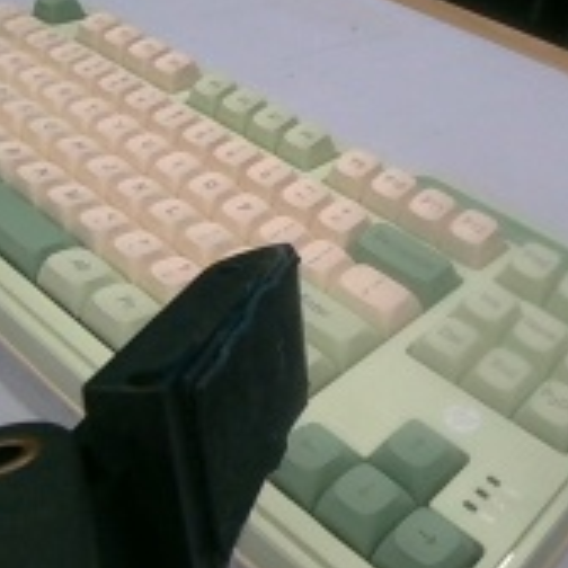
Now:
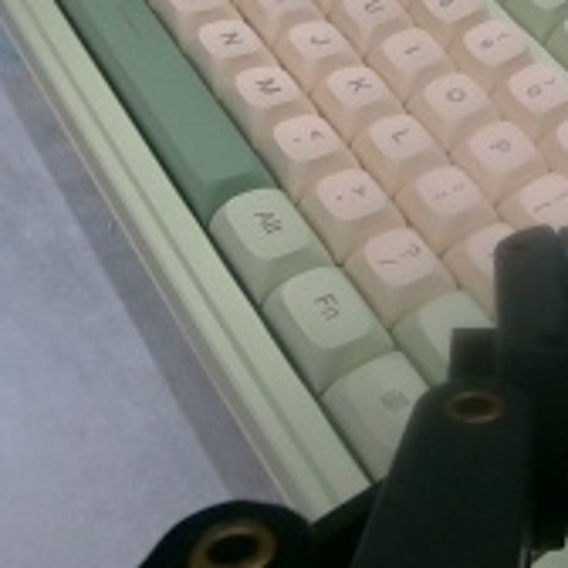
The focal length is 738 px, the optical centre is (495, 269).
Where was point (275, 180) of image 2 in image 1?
[83, 245]
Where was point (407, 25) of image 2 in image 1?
[172, 150]
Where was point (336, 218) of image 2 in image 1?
[128, 256]
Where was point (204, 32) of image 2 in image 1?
[21, 170]
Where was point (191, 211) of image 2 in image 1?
[22, 274]
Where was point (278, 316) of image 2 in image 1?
[91, 315]
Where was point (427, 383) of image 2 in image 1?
hidden
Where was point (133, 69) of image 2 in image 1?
out of view
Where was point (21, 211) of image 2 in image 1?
out of view
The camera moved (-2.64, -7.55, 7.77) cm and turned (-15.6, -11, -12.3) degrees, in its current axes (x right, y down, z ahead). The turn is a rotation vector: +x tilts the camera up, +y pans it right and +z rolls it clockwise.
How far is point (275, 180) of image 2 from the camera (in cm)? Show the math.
Match in image 1: (83, 245)
Lens distortion: small
With the camera's turn undone = (83, 245) rotated by (15.6, 11, 12.3) degrees = (269, -24)
Disparity in y = -24 − 180 = -204 px
Pixels from centre = -24 − 269 = -293 px
Depth = (focal length × move down − pixels from centre × move ahead) / disparity = (738 × (-7.55) − (-293) × 7.77) / (-204) = (-5571.9 − (-2276.61)) / (-204) = -3295.29 / (-204) = 16.2 cm
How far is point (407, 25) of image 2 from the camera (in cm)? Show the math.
Match in image 1: (172, 150)
Lens distortion: small
With the camera's turn undone = (172, 150) rotated by (15.6, 11, 12.3) degrees = (362, -112)
Disparity in y = -112 − 25 = -137 px
Pixels from centre = -112 − 269 = -381 px
Depth = (focal length × move down − pixels from centre × move ahead) / disparity = (738 × (-7.55) − (-381) × 7.77) / (-137) = (-5571.9 − (-2960.37)) / (-137) = -2611.53 / (-137) = 19.1 cm
